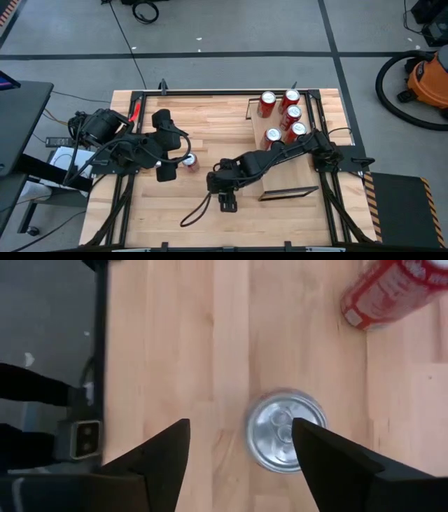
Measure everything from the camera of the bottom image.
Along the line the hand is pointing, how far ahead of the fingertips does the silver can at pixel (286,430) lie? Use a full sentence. The forward offset of the silver can at pixel (286,430) from the gripper's fingertips along the approach axis is 0.038 m.
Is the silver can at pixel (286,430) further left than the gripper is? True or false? false
